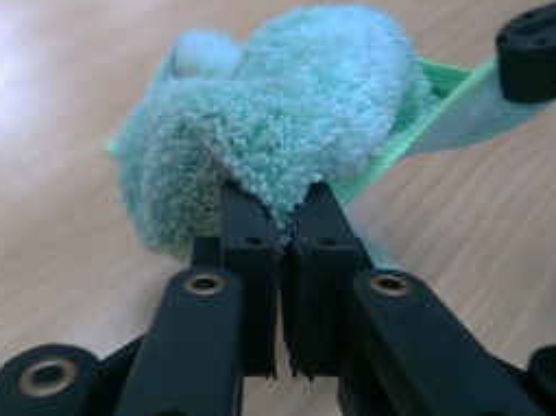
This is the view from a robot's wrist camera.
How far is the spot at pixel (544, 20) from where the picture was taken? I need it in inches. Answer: 6.1
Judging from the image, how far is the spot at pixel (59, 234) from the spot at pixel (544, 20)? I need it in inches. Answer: 7.9
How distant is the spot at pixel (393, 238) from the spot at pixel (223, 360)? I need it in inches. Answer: 7.4
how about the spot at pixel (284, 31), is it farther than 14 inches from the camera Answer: no
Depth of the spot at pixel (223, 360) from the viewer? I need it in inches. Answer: 2.3
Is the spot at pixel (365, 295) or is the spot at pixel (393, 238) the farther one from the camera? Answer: spot at pixel (393, 238)
